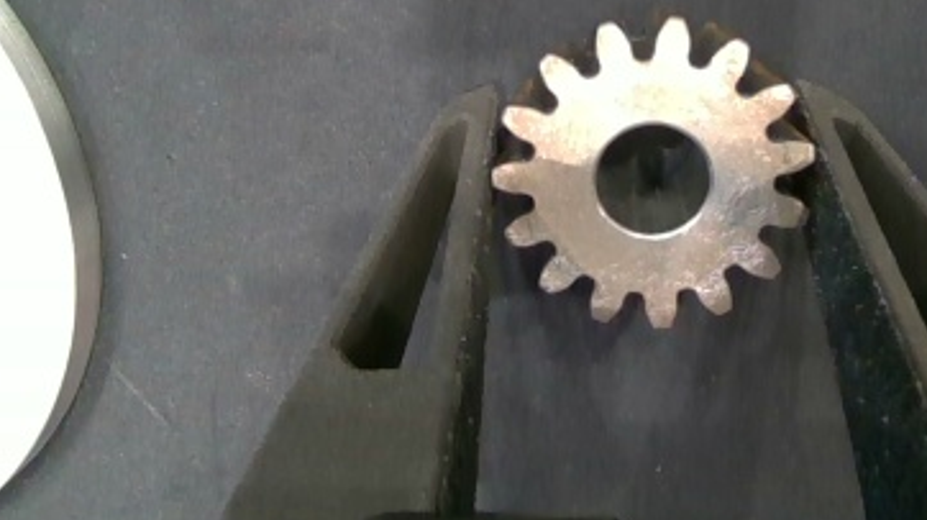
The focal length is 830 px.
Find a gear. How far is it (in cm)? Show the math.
Position in the image: (659, 96)
Opposite edges: (635, 292), (673, 18)
Size in pixels = sqrt((673 - 635)**2 + (292 - 18)**2) = 277 px
True size ~ 3.8 cm
Depth = focal length * true size / size in pixels = 830 * 3.8 / 277 = 11.4 cm
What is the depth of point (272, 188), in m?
0.137
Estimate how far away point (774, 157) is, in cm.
10.9
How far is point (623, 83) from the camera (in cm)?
10.9
